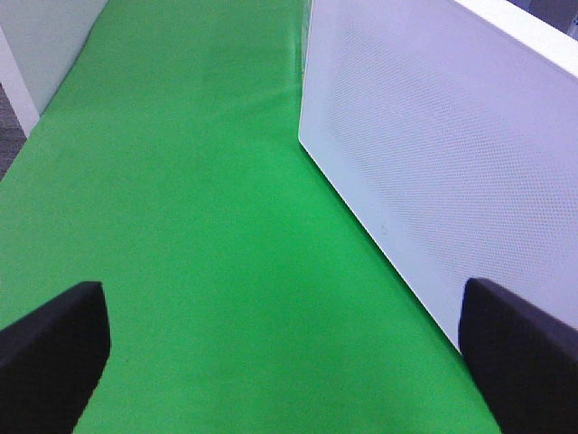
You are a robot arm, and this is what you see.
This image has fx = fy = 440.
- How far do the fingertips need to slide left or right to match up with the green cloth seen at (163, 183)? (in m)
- left 0.132 meters
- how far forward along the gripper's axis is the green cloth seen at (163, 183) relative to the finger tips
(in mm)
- 369 millimeters
